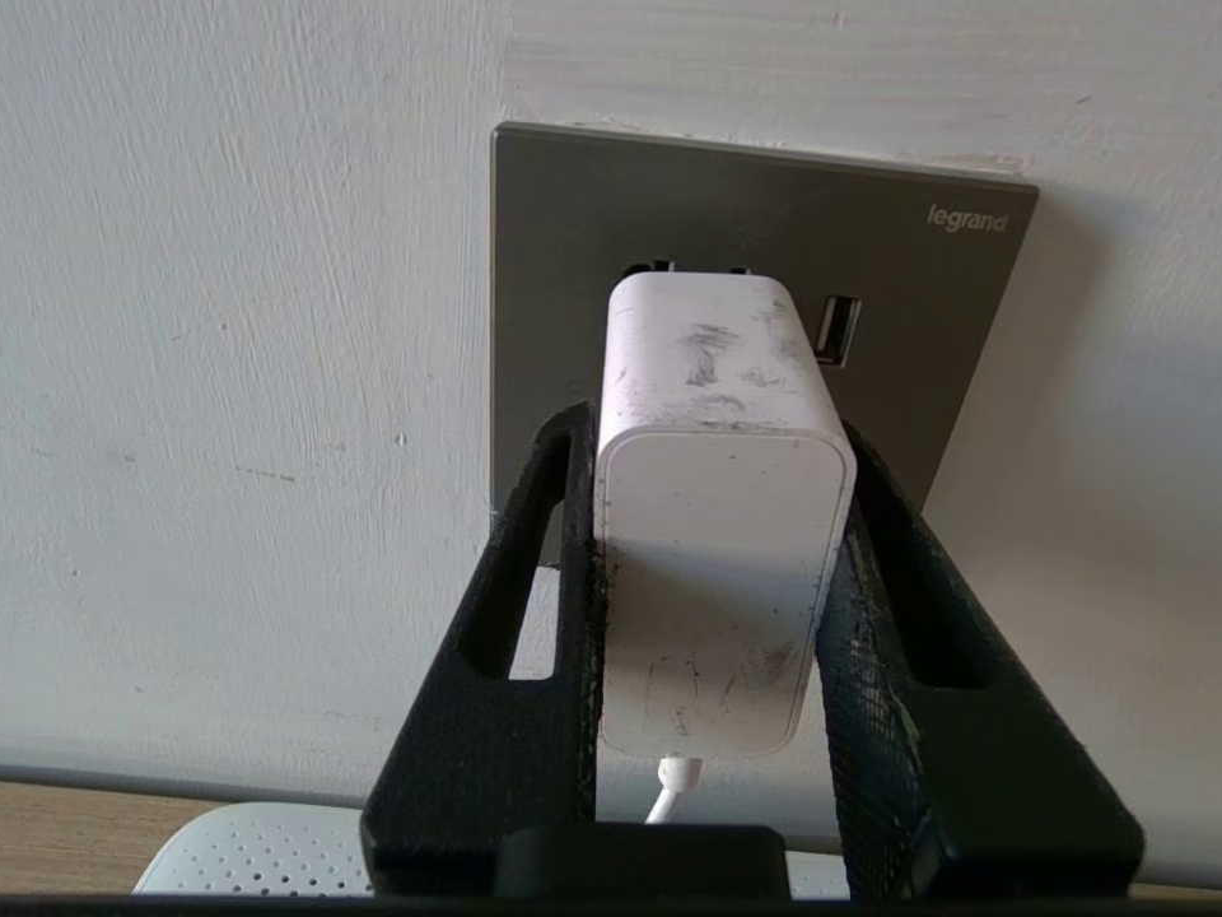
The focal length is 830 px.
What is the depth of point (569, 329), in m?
0.145
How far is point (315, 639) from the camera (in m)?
0.202
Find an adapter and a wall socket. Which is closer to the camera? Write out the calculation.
Adapter: at (717, 508), depth ≈ 9.3 cm
Wall socket: at (752, 255), depth ≈ 13.7 cm
Compare the depths: 9.3 < 13.7
Answer: adapter
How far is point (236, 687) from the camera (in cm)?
21.0
